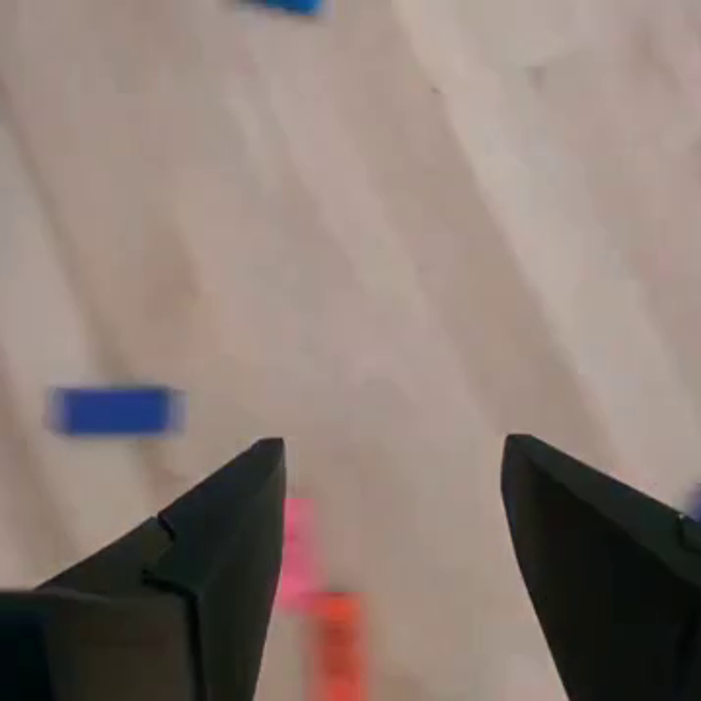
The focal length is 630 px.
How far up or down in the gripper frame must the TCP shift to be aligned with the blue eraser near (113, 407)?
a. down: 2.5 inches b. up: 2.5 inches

a

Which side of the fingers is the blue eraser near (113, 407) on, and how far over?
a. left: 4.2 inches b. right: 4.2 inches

a

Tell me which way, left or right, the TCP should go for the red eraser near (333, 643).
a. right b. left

b

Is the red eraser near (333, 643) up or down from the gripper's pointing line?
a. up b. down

b

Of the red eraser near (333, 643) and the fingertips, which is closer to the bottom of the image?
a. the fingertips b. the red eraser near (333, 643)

b

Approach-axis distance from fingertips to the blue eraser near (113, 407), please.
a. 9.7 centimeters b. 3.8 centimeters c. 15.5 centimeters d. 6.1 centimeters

c

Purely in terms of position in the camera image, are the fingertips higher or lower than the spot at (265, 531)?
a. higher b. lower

a

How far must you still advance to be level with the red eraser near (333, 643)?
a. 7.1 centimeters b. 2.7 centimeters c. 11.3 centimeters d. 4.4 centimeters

c

